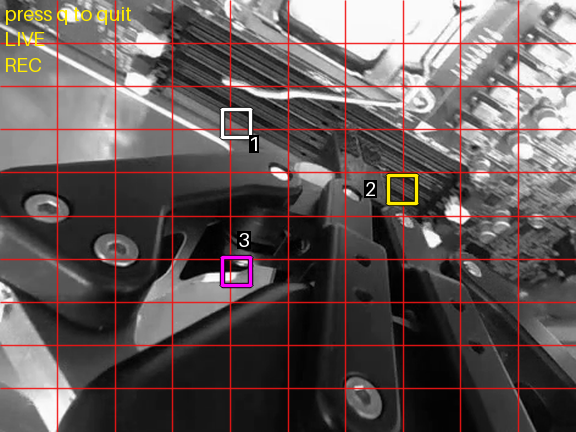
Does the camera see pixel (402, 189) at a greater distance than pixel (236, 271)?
Yes.
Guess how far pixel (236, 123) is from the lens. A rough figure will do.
About 22 centimeters.
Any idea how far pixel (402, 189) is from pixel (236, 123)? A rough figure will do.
About 8 centimeters.
